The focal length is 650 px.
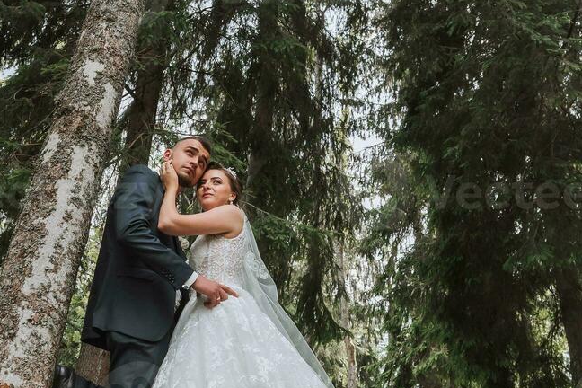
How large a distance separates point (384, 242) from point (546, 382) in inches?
119

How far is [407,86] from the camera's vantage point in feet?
30.5

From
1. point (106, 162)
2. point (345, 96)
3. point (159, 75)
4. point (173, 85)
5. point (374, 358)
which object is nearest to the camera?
point (106, 162)

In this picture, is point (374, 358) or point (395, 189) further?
point (374, 358)

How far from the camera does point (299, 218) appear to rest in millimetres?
7588

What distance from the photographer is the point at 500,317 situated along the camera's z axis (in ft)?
30.3

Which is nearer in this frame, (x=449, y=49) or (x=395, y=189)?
(x=449, y=49)

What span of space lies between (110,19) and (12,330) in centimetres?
209

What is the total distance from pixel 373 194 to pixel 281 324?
6658mm

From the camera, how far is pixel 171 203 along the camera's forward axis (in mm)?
4018

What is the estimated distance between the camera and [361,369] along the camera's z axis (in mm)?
17012

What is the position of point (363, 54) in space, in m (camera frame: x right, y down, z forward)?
(0.92, -1.88, 9.08)

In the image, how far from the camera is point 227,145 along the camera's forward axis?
282 inches

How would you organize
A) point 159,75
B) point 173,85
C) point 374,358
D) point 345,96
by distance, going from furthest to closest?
point 374,358 → point 345,96 → point 173,85 → point 159,75

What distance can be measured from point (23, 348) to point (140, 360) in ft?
2.60

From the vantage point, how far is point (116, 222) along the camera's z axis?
3727 millimetres

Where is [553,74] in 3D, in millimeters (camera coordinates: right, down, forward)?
(2923, -1339, 7972)

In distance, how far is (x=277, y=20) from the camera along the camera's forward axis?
23.5 ft

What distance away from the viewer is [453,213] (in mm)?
9077

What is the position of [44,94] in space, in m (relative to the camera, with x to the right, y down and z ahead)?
(-2.45, -0.98, 6.14)

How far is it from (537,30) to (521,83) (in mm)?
685

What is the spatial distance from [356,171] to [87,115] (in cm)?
701

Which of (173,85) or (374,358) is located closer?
(173,85)
